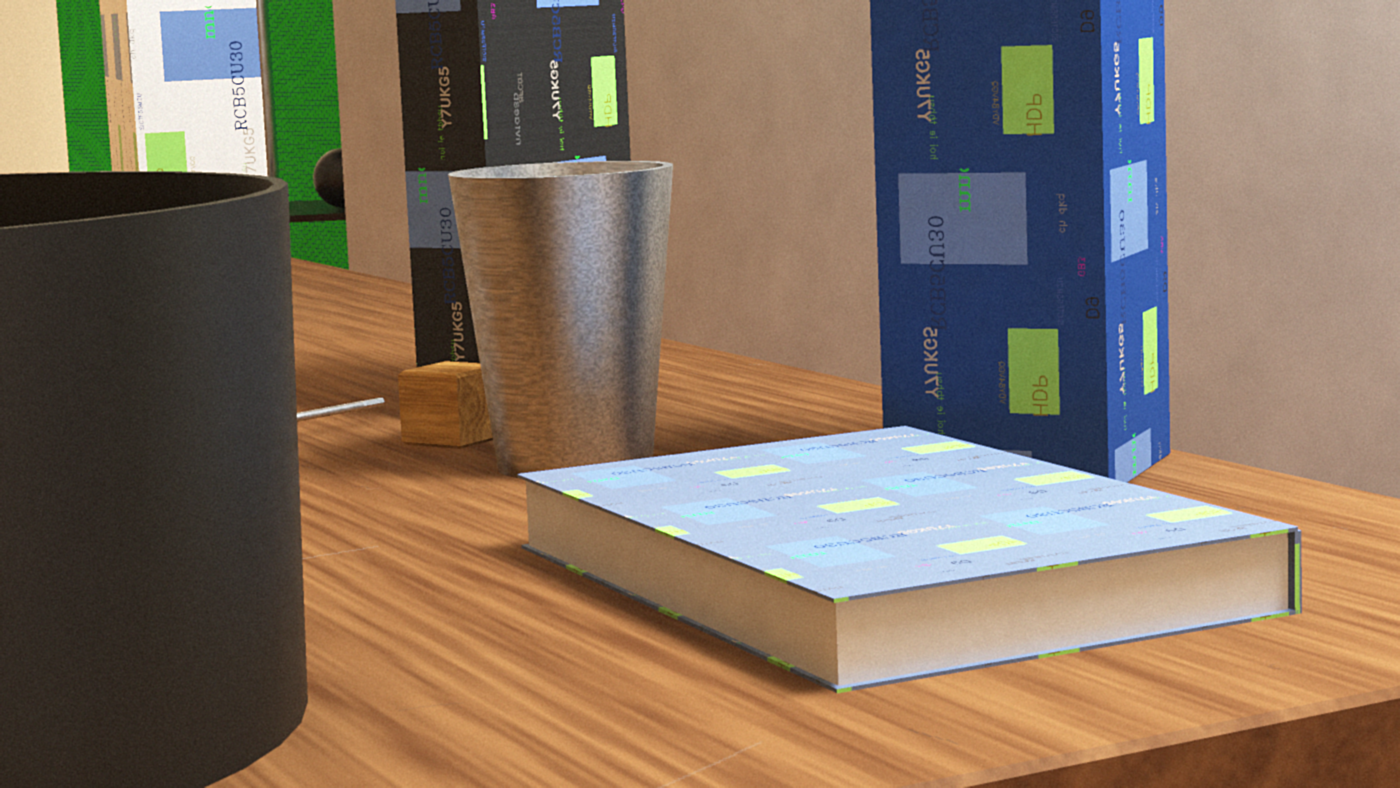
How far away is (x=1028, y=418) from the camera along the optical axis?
77.5cm

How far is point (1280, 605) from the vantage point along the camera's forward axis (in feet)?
2.03

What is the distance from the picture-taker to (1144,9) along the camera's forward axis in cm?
78.9

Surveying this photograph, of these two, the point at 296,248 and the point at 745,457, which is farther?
the point at 296,248

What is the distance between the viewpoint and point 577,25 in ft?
3.20

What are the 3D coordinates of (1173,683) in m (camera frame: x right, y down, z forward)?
(0.103, 0.063, 0.562)

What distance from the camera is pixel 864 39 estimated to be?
152.9 centimetres

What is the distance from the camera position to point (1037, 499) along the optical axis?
0.66m

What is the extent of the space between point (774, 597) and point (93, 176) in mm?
197

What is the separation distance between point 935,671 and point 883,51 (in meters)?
0.26

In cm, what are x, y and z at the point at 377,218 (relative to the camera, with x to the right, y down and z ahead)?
(-28.6, -15.6, 230.2)

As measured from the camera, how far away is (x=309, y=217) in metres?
2.82

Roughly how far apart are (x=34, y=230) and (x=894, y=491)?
275mm

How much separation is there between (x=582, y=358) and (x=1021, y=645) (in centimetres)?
26.7

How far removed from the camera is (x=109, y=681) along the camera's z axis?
1.616ft

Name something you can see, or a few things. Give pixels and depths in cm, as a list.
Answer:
- cup (567,305): 81.6 cm

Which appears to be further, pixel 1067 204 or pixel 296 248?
pixel 296 248

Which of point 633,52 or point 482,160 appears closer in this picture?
point 482,160
